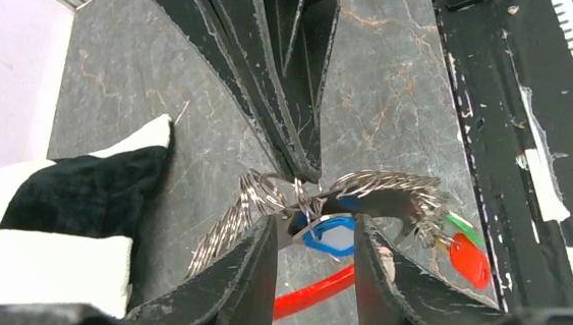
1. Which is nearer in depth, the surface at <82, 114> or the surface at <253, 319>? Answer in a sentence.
In the comparison between the surface at <82, 114> and the surface at <253, 319>, the closer to the camera is the surface at <253, 319>.
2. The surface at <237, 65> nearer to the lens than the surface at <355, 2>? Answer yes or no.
Yes
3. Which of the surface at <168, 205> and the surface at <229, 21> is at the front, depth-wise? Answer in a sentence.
In this photo, of the surface at <168, 205> and the surface at <229, 21>, the one closer to the camera is the surface at <229, 21>.
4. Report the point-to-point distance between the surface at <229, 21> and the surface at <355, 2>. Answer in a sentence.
The actual distance between the surface at <229, 21> and the surface at <355, 2> is close to 18.7 inches.
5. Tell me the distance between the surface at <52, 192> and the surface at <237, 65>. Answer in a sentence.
Going straight from the surface at <52, 192> to the surface at <237, 65> covers 19.1 inches.
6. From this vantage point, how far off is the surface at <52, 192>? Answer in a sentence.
The surface at <52, 192> appears at a camera distance of 21.5 inches.
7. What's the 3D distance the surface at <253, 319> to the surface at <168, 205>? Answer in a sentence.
The estimated distance from the surface at <168, 205> to the surface at <253, 319> is 21.5 inches.
